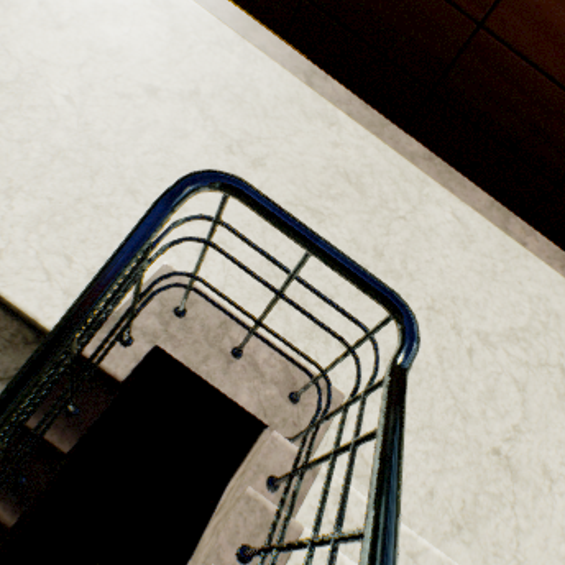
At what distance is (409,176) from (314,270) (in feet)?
3.50

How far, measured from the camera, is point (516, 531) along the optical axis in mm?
2418

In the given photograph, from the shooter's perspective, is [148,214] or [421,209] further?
[421,209]

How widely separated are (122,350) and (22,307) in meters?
0.42

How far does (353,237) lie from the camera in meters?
2.92

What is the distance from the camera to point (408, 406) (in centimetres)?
254

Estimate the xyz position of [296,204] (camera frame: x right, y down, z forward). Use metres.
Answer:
(0.09, -0.44, 2.89)

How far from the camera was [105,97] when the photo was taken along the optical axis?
281 centimetres

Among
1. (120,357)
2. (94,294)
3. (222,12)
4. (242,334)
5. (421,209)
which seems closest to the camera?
(94,294)

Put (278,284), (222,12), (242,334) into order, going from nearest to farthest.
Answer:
(242,334)
(278,284)
(222,12)

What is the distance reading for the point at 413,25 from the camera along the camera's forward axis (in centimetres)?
297

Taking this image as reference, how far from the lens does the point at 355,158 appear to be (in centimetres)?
322

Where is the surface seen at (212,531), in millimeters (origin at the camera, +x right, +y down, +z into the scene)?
(-232, 850, 1865)

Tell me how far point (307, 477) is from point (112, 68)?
2.35 m

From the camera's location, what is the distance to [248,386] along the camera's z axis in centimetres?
233

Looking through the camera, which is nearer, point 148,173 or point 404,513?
point 404,513

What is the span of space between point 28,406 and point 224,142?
1.79 meters

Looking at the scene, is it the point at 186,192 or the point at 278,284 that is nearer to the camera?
the point at 186,192

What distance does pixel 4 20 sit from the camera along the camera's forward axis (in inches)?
111

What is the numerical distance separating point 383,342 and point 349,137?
1.38m

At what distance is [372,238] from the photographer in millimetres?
2955

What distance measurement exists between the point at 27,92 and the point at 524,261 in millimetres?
3003

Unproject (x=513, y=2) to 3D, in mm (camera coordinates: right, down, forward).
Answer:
(1212, -1469, 2609)
